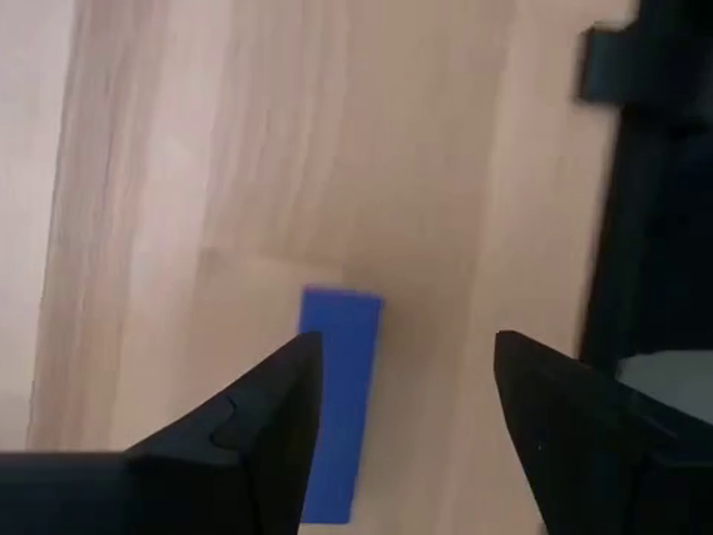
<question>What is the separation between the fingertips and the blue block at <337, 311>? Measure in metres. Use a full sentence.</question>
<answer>The separation between the fingertips and the blue block at <337, 311> measures 0.04 m.</answer>
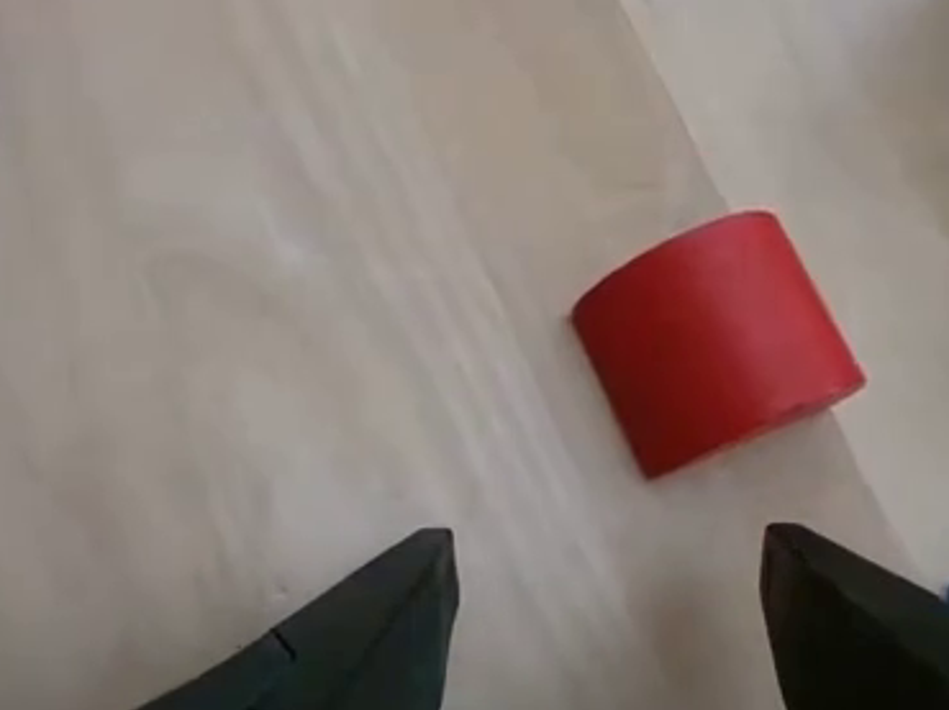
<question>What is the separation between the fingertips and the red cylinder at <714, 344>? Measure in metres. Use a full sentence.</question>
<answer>The separation between the fingertips and the red cylinder at <714, 344> measures 0.03 m.</answer>
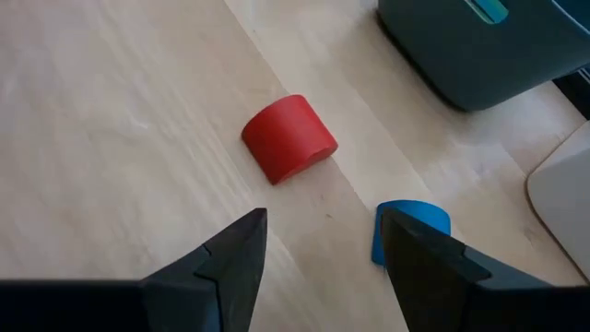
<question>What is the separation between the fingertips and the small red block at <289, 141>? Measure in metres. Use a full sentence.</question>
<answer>The separation between the fingertips and the small red block at <289, 141> measures 0.04 m.</answer>
